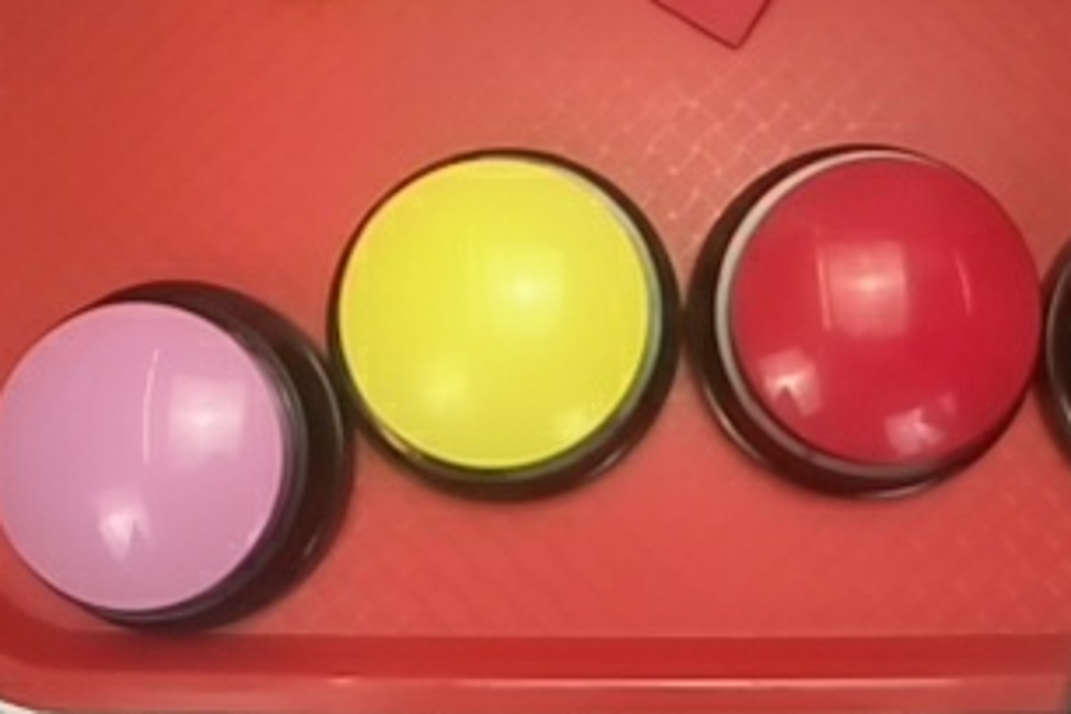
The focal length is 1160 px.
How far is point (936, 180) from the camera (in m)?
0.267
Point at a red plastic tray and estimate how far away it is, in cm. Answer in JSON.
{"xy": [631, 673], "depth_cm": 28.0}
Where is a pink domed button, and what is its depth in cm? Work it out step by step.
Location: (145, 456)
Edges: (168, 288), (168, 621)
Size in the image = 621 - 288 = 333 px
True size ≈ 7.6 cm
Depth = focal length * true size / size in the image = 1160 * 7.6 / 333 = 26.5 cm
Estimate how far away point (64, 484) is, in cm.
25.4
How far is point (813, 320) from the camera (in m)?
0.261
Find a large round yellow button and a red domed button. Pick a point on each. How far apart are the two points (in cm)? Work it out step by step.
Large round yellow button: pixel (498, 313), depth ≈ 25.8 cm
Red domed button: pixel (880, 313), depth ≈ 26.0 cm
Difference across the image ≈ 8.5 cm
Depth difference = 26.0 - 25.8 = 0.2 cm
Straight-line distance = sqrt(difference across the image^2 + depth difference^2) = sqrt(8.5^2 + 0.2^2) = 8.5 cm
